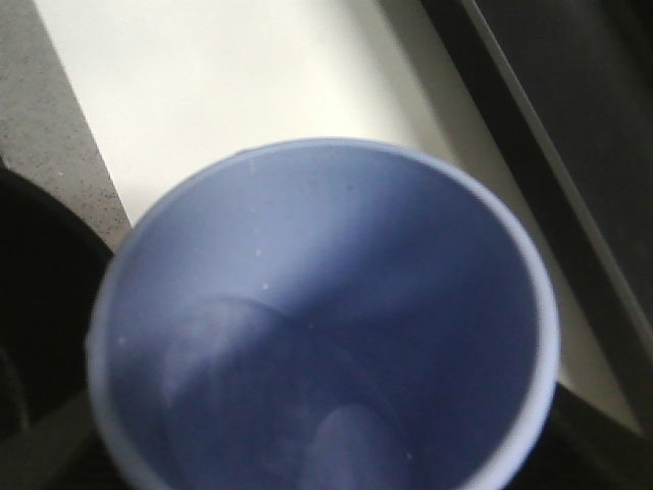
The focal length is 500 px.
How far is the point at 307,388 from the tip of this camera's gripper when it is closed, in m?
0.026

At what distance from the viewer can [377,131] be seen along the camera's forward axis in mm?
363

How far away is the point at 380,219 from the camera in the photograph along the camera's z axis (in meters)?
0.118

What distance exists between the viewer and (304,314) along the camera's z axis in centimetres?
14.3

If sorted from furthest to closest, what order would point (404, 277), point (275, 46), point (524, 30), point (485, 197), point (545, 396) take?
point (275, 46)
point (524, 30)
point (404, 277)
point (485, 197)
point (545, 396)

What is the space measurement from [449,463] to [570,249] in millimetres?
229

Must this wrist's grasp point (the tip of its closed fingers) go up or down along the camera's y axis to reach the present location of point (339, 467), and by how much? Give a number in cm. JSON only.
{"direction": "down", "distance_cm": 3.0}

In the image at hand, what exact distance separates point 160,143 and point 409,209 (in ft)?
1.173

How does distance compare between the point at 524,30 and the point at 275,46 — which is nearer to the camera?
the point at 524,30

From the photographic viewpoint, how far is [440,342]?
113 mm

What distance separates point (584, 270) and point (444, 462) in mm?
228

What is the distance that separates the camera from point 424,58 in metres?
0.348

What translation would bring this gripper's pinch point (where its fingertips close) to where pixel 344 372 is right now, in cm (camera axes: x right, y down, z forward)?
(0.3, 0.9, 2.9)

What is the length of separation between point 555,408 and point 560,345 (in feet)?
0.793

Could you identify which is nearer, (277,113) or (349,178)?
(349,178)

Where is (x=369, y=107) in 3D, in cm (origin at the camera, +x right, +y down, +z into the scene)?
(2.9, -9.2, 36.4)

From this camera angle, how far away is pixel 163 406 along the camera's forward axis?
8.3cm

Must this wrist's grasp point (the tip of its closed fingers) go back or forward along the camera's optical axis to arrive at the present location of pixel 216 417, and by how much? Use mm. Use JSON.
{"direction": "back", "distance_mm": 30}

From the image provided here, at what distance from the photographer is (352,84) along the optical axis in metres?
0.366

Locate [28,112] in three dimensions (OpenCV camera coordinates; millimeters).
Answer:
(-245, -98, 408)

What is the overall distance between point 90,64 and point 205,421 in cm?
44.2

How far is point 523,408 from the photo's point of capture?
0.238ft

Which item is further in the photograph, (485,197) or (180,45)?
(180,45)

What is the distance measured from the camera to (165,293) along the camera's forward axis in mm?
104

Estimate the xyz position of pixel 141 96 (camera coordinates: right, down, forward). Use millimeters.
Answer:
(-160, -116, 425)

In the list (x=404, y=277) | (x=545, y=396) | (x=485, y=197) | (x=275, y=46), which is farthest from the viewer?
(x=275, y=46)
